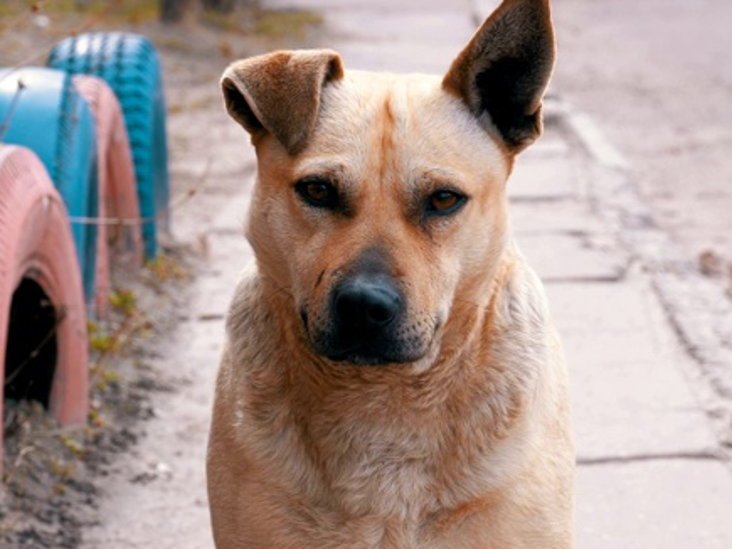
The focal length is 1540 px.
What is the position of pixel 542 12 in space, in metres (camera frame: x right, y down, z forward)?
(0.40, -0.59, 3.49)

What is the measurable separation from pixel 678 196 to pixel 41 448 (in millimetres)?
4985

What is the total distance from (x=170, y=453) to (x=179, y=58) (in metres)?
7.74

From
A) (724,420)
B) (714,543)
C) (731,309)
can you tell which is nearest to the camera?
(714,543)

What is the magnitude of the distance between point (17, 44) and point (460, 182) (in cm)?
906

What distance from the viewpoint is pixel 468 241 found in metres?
3.46

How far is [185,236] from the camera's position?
7.88 meters

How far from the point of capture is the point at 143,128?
7184mm

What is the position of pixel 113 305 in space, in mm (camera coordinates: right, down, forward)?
(-1083, 134, 6616)

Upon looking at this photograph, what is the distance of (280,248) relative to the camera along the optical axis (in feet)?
11.4

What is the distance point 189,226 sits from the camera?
26.5 feet

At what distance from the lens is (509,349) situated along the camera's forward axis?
11.8 feet

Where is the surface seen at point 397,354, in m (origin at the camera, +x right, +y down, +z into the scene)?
(0.07, 0.17, 3.32)

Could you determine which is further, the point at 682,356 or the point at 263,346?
the point at 682,356

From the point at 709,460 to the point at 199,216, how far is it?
152 inches

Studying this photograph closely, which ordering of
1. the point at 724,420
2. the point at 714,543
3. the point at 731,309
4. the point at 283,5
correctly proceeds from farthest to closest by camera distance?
the point at 283,5 > the point at 731,309 > the point at 724,420 > the point at 714,543

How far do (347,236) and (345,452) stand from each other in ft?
1.70

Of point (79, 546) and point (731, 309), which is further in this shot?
point (731, 309)

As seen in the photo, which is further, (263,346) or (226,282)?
(226,282)

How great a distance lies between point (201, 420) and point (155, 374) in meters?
0.48

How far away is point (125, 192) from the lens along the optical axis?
6.80 meters

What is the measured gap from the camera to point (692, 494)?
4871mm

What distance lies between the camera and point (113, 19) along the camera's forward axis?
13.7 metres
